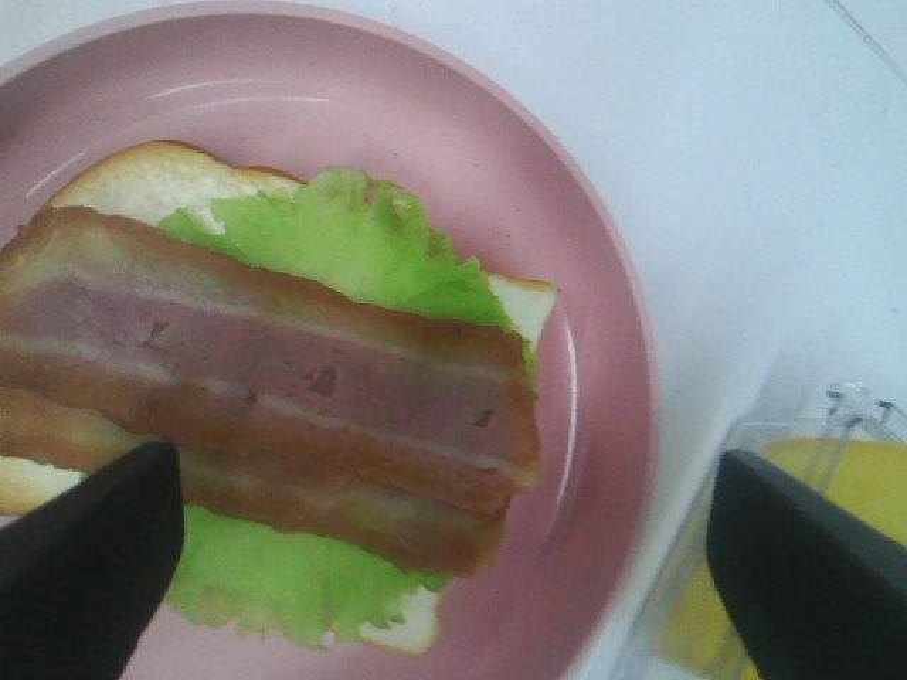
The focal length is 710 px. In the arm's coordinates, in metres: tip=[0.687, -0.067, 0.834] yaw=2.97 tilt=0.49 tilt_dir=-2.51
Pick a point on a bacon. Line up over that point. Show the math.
Bacon: pixel (337, 410)
Where the gripper would land: (361, 432)
Error right in the picture ≈ -0.006 m
Error up in the picture ≈ 0.006 m
Picture right, in the arm's axes = (cos(yaw), sin(yaw)) = (cos(2.97), sin(2.97)) = (-0.985, 0.171)
Picture up, in the arm's axes = (-sin(yaw), cos(yaw)) = (-0.171, -0.985)
Move = error right · picture right + error up · picture up = -0.006 · (-0.985, 0.171) + 0.006 · (-0.171, -0.985) = (0.005, -0.007) m
Target = tip + move = (0.687, -0.067) + (0.005, -0.007) = (0.692, -0.074) m
Length of the move = √(0.005² + (-0.007)²) = 0.009 m
Lined up already (within 0.02 m)? 0.009 < 0.02, so yes
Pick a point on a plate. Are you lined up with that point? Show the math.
Plate: pixel (294, 88)
Where the gripper would land: (361, 432)
Error right in the picture ≈ -0.013 m
Error up in the picture ≈ 0.091 m
Picture right, in the arm's axes = (cos(yaw), sin(yaw)) = (cos(2.97), sin(2.97)) = (-0.985, 0.171)
Picture up, in the arm's axes = (-sin(yaw), cos(yaw)) = (-0.171, -0.985)
Move = error right · picture right + error up · picture up = -0.013 · (-0.985, 0.171) + 0.091 · (-0.171, -0.985) = (-0.003, -0.092) m
Target = tip + move = (0.687, -0.067) + (-0.003, -0.092) = (0.684, -0.159) m
Length of the move = √((-0.003)² + (-0.092)²) = 0.092 m
Lined up (within 0.02 m)? 0.092 ≥ 0.02, so no
